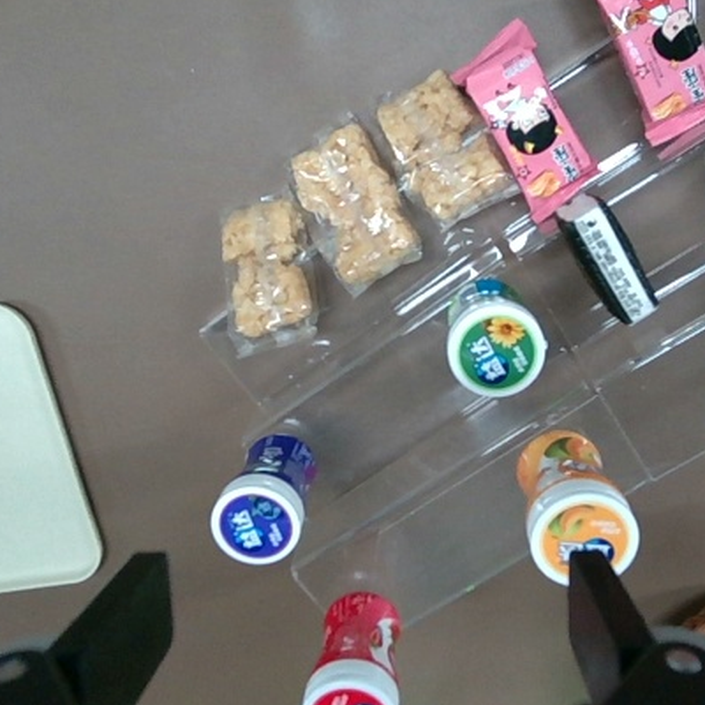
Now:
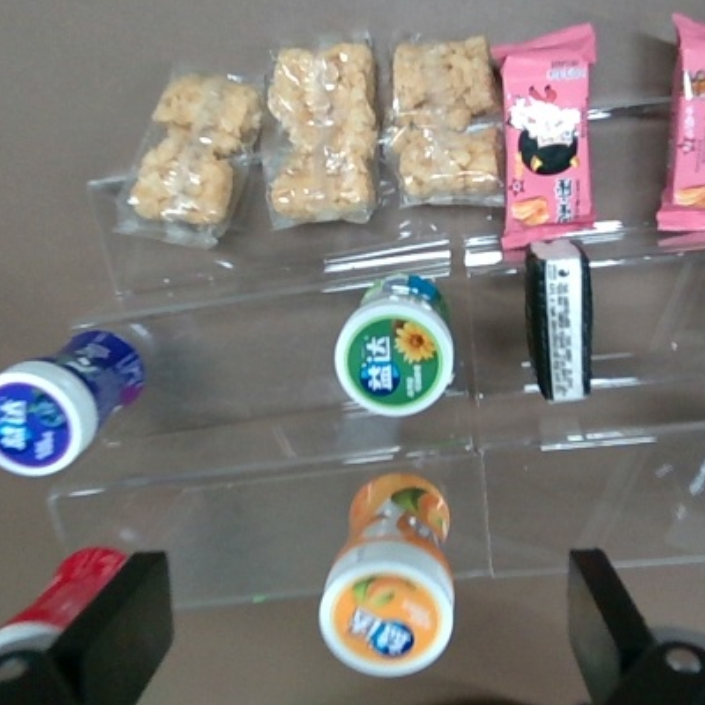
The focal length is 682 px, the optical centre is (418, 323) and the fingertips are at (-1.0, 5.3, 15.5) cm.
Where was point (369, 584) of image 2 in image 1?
[559, 520]
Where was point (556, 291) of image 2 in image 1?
[593, 239]
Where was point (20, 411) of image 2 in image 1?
[246, 518]
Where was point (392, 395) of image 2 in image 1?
[508, 378]
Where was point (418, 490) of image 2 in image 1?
[563, 440]
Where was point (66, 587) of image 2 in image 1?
[339, 630]
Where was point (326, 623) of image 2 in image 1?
[542, 563]
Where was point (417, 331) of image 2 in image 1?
[503, 322]
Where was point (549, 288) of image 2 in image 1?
[586, 240]
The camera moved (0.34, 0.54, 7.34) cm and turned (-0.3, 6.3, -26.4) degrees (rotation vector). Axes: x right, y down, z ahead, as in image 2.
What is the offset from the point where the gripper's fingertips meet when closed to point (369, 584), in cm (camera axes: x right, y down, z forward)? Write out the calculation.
Match in image 1: (559, 520)
Lens distortion: small
Without the rotation = (559, 520) rotated by (0.3, -6.3, 26.4) degrees = (385, 539)
Disparity in y = 539 - 584 = -45 px
Pixels from centre = 539 - 323 = 216 px
Depth = (focal length * move down - pixels from centre * move ahead) / disparity = (682 * 0.54 - 216 * 7.34) / (-45) = (368.28 - 1585.44) / (-45) = -1217.16 / (-45) = 27.0 cm
Right of the camera = (x - centre x) * depth / focal length = (369 - 418) * 27.0 / 682 = -1.9 cm
Down from the camera = (y - centre y) * depth / focal length = (584 - 323) * 27.0 / 682 = 10.3 cm
From the fingertips = (right, down, depth) - fingertips = (-1.9, 10.3, 27.0) - (-1.0, 5.3, 15.5) = (-0.9, 5.0, 11.5) cm
Between the fingers? no
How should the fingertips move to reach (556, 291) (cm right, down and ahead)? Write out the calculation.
Match in image 1: (593, 239)
Lens distortion: small
Without the rotation = (593, 239) rotated by (0.3, -6.3, 26.4) degrees = (537, 305)
Disparity in x = 537 - 556 = -19 px
Pixels from centre = 537 - 418 = 119 px
Depth = (focal length * move right - pixels from centre * move ahead) / disparity = (682 * 0.34 - 119 * 7.34) / (-19) = (231.88 - 873.46) / (-19) = -641.58 / (-19) = 33.8 cm
Right of the camera = (x - centre x) * depth / focal length = (556 - 418) * 33.8 / 682 = 6.8 cm
Down from the camera = (y - centre y) * depth / focal length = (291 - 323) * 33.8 / 682 = -1.6 cm
From the fingertips = (right, down, depth) - fingertips = (6.8, -1.6, 33.8) - (-1.0, 5.3, 15.5) = (7.8, -6.9, 18.3) cm
Between the fingers? no
